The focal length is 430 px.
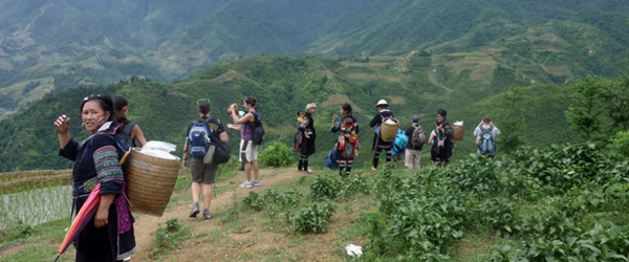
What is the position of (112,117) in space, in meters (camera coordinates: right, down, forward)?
(-1.47, -0.10, 3.13)

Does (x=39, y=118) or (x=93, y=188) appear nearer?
(x=93, y=188)

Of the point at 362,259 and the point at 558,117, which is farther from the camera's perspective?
the point at 558,117

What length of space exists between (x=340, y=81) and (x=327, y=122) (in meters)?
19.5

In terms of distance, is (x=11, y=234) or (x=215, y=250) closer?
(x=215, y=250)

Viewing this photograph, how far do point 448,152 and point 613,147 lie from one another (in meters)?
2.84

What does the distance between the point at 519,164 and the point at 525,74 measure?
78934mm

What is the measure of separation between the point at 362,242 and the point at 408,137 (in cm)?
499

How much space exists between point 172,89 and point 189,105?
4.51 metres

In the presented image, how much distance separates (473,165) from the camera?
5.32 meters

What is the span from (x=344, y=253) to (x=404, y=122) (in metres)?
42.5

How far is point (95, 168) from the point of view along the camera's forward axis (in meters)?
2.85

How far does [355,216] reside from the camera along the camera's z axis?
5.12 meters

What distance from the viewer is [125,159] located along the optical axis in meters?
3.02

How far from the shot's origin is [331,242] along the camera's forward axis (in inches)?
173

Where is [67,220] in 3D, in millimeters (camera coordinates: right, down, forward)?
(-4716, 1712, 8219)

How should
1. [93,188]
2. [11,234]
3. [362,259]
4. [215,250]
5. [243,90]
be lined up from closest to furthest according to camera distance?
[93,188] → [362,259] → [215,250] → [11,234] → [243,90]

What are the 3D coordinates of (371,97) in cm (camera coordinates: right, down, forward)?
(954, -551, 7181)

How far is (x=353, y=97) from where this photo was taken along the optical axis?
6869cm

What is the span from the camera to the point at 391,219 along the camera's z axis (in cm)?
444

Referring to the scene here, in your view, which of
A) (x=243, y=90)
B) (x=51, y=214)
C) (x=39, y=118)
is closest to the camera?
(x=51, y=214)

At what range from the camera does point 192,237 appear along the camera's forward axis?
5.06 m

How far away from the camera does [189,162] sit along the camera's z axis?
5.84 metres
